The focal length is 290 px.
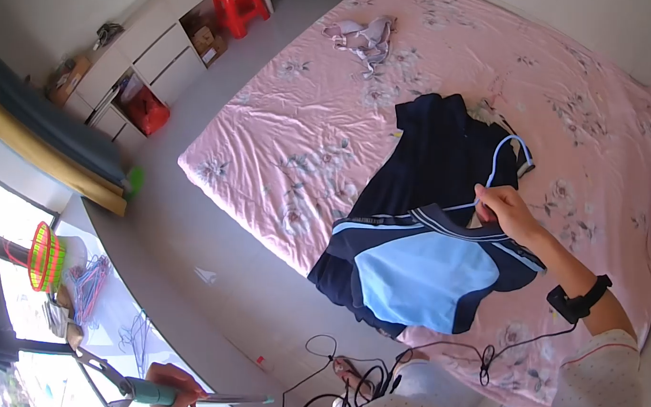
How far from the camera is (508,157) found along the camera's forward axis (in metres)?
0.92

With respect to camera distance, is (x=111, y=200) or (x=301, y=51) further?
(x=111, y=200)

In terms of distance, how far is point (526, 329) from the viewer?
30.45 inches

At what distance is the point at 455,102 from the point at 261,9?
1.88 meters

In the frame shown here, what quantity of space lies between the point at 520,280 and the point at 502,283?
38mm

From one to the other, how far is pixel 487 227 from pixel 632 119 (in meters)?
1.56

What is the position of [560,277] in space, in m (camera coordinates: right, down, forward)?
(0.330, 0.120, 0.311)

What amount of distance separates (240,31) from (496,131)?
6.793 ft

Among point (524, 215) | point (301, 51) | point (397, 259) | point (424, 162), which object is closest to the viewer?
point (524, 215)

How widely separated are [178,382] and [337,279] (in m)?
0.68

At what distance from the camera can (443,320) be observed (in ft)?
2.52

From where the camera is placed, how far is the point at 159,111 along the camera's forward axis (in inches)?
71.16

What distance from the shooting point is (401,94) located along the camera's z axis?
111.8 centimetres

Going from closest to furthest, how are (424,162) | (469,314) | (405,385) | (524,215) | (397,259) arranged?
(524,215), (397,259), (405,385), (469,314), (424,162)

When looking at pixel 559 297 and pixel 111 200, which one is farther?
pixel 111 200

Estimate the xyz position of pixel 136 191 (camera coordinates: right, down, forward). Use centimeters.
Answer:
(-126.1, -4.1, 164.4)

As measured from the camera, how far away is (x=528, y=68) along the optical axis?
1071mm

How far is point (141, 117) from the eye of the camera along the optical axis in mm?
1734

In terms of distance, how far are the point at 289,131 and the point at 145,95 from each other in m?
1.41

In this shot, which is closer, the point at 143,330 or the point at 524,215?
the point at 524,215

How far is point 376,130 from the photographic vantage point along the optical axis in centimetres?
106.8

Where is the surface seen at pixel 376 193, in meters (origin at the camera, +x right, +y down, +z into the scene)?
(0.174, -0.033, 0.992)

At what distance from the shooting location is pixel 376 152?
1.05 meters
